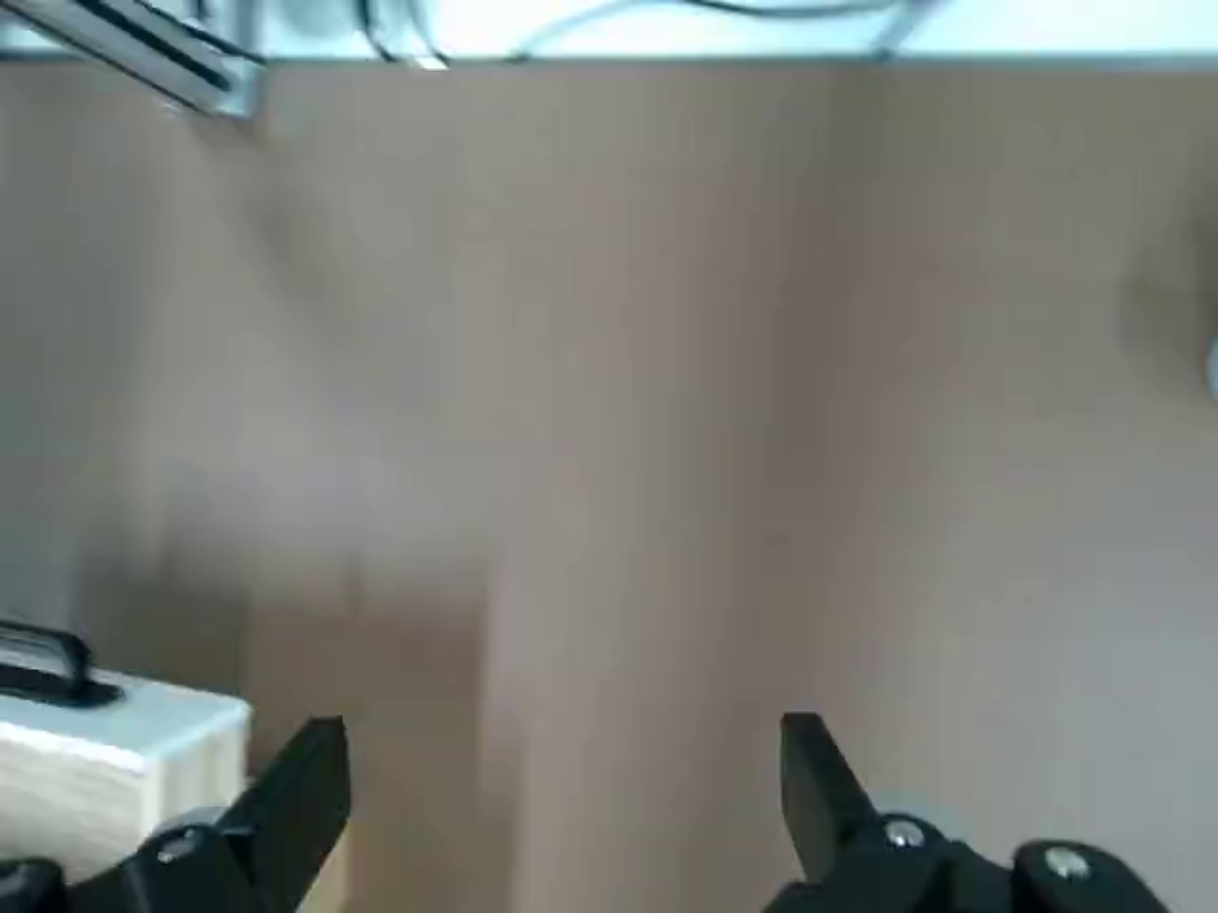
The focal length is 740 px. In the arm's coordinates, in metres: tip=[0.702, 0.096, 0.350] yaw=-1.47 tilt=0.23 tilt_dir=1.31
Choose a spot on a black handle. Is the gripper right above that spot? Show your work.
Black handle: at (69, 689)
Spot straight below the gripper: (713, 524)
Offset right in the image ≈ -0.355 m
Offset up in the image ≈ -0.086 m
Image right, in the arm's axes = (cos(yaw), sin(yaw)) = (cos(-1.47), sin(-1.47)) = (0.101, -0.995)
Image up, in the arm's axes = (-sin(yaw), cos(yaw)) = (0.995, 0.101)
Move = offset right × image right + offset up × image up = -0.355 × (0.101, -0.995) + (-0.086) × (0.995, 0.101) = (-0.121, 0.345) m
Target = tip + move = (0.702, 0.096) + (-0.121, 0.345) = (0.581, 0.441) m
Distance to move = √((-0.121)² + 0.345²) = 0.366 m
Lined up (within 0.02 m)? 0.366 ≥ 0.02, so no
